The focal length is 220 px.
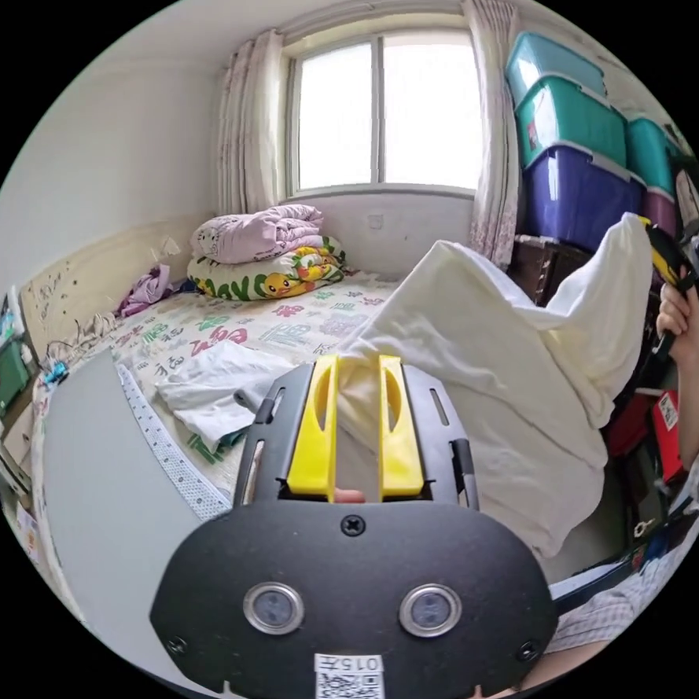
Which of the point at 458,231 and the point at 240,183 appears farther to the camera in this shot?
the point at 240,183

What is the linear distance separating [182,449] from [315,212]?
136.7 centimetres

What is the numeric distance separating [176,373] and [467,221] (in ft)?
4.969

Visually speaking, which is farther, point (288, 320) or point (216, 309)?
point (216, 309)

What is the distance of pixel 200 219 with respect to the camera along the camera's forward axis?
65.54 inches

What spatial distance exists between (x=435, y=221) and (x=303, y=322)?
101.5 centimetres

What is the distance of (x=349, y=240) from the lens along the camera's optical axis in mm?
1446

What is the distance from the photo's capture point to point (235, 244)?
1028 mm

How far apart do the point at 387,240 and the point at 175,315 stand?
1.366 m

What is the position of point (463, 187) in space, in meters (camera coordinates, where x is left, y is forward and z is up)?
(-0.686, 1.027, 1.000)

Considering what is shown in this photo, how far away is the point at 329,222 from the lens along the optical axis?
143.1 cm

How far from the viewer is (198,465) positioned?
1.060 feet

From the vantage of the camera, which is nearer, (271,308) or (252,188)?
(271,308)

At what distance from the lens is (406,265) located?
134.7cm

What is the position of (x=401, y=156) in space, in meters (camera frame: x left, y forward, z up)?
(-0.342, 1.162, 1.342)

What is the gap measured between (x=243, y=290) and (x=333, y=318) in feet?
1.970

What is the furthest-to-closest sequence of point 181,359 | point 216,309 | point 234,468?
point 216,309 → point 181,359 → point 234,468

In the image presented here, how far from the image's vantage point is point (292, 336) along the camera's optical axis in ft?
2.371

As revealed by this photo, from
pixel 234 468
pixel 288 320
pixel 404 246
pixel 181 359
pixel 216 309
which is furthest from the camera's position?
pixel 404 246

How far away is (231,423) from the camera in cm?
38.2

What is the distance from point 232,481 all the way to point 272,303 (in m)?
0.870

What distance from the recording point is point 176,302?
1235mm

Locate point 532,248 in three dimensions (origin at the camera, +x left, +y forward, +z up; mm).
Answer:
(-654, 575, 367)
